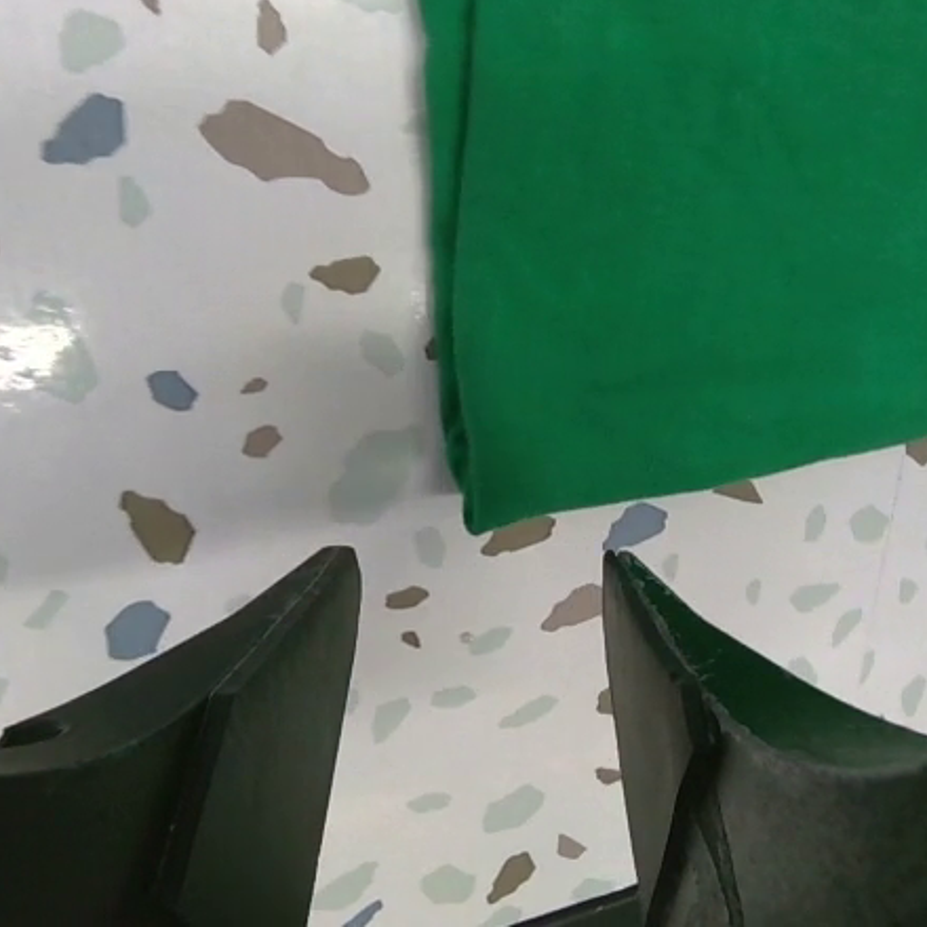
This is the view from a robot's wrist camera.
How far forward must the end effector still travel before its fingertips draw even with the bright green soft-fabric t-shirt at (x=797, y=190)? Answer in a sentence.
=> To be level with the bright green soft-fabric t-shirt, the gripper must still advance 8.1 centimetres.
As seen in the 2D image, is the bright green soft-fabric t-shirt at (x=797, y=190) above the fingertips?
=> Yes.
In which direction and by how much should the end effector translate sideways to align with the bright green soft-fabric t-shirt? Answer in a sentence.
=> For the fingers to line up with the bright green soft-fabric t-shirt, the hand should shift 7.0 centimetres right.
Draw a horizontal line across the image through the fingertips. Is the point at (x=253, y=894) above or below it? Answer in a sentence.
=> The point at (x=253, y=894) appears below the fingertips in the image.
